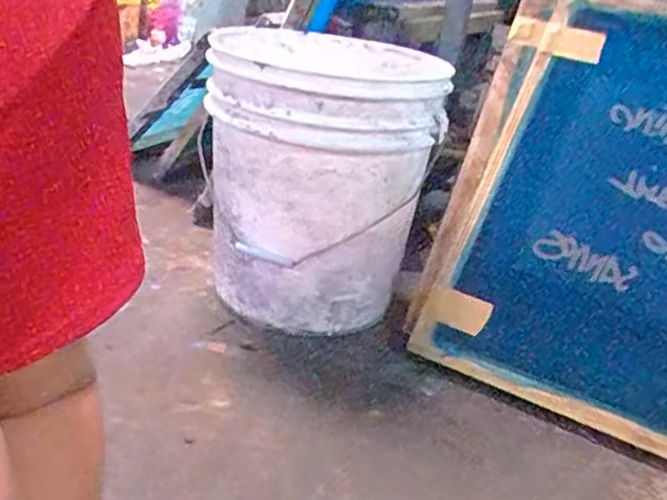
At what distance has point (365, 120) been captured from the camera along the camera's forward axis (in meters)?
0.777

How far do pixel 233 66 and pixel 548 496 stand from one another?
1.902ft

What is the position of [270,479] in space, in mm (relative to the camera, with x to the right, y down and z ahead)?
(-65, 236, 717)

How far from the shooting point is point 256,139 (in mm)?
807

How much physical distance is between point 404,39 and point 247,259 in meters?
0.482

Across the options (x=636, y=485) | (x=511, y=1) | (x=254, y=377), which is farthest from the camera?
(x=511, y=1)

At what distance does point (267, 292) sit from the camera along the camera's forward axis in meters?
0.887

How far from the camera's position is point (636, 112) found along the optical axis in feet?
2.734

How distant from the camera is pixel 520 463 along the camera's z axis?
0.781m

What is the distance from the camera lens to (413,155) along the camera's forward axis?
825mm

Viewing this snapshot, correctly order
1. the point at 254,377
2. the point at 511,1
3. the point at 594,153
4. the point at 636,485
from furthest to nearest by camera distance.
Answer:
the point at 511,1 → the point at 594,153 → the point at 254,377 → the point at 636,485

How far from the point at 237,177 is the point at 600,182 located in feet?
1.548

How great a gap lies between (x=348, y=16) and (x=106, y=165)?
0.930 meters

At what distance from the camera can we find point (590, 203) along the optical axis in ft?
3.059

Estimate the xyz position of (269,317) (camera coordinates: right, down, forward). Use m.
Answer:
(-0.084, 0.088, 0.914)

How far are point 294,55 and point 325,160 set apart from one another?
0.902ft

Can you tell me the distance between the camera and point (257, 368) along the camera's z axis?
857 mm

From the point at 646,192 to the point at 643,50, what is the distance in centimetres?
17.2

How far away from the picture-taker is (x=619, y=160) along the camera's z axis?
2.891 ft

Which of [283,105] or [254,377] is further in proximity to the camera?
[254,377]

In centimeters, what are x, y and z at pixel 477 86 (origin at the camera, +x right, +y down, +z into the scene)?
(26.5, -30.2, 128.8)

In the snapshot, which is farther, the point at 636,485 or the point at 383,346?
the point at 383,346

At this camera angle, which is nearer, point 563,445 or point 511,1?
point 563,445
